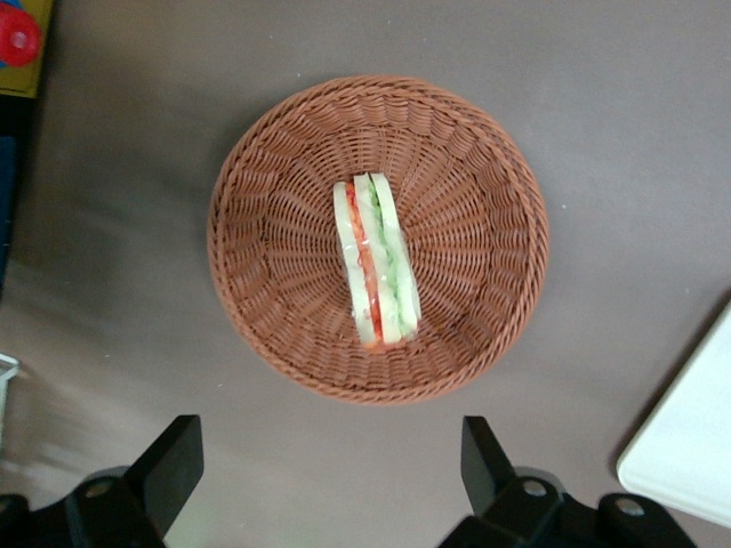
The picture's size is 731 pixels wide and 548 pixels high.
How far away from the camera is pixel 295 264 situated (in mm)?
436

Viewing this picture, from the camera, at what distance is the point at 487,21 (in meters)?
0.361

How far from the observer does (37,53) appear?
0.358m

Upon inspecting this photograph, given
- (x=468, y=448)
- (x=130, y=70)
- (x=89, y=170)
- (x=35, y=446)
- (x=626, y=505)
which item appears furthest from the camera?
(x=35, y=446)

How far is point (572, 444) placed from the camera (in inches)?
19.21

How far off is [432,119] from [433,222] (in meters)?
0.090

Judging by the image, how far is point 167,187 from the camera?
0.432 m

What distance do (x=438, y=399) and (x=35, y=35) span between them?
19.04 inches

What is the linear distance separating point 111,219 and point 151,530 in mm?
440

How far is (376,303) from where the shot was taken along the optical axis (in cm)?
33.3

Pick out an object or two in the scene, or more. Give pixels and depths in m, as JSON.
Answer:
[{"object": "sandwich", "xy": [375, 263], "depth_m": 0.345}, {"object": "basket", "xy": [274, 150], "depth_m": 0.381}, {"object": "tray", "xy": [690, 458], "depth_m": 0.474}]

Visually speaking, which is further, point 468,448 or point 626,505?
point 468,448

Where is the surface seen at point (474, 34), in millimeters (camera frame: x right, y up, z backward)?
(88, 203, -365)

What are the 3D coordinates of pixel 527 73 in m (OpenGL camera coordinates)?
(0.133, 0.174, -0.371)

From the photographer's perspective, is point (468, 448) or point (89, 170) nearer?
point (468, 448)

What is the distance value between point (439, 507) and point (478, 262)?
1.041 feet

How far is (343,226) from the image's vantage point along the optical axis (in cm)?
36.7

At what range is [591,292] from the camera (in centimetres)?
42.9
